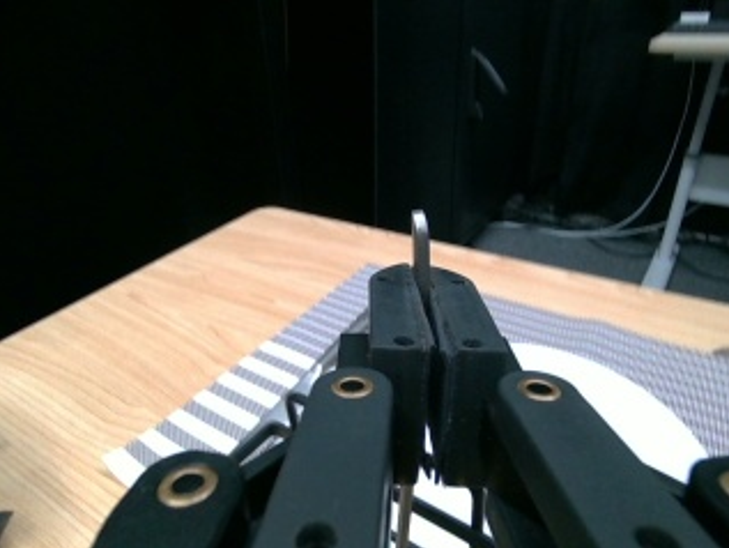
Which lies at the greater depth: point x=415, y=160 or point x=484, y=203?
point x=484, y=203
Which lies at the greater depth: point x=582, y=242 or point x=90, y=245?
point x=582, y=242
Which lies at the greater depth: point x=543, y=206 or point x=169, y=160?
point x=543, y=206
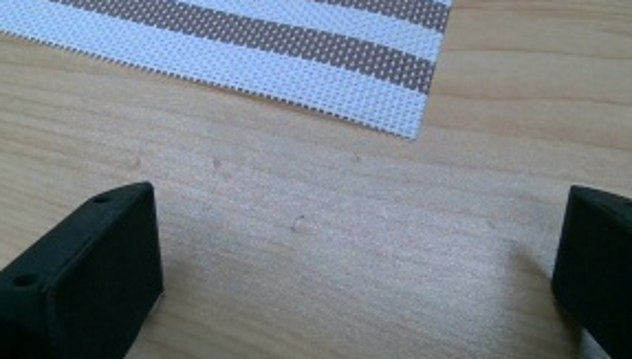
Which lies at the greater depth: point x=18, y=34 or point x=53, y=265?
point x=18, y=34
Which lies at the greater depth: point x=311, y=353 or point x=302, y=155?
point x=302, y=155
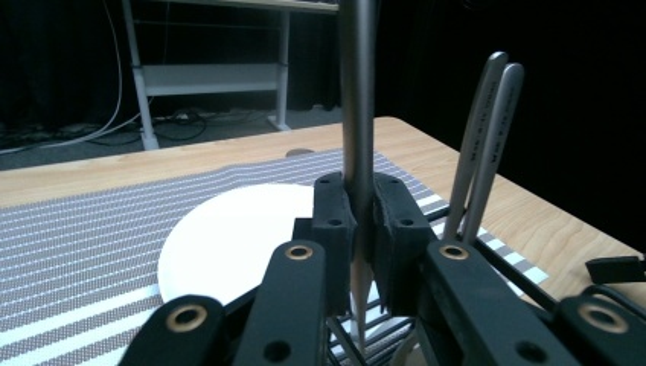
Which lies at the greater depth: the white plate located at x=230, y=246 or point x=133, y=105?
point x=133, y=105
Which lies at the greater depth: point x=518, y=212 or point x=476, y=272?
point x=518, y=212
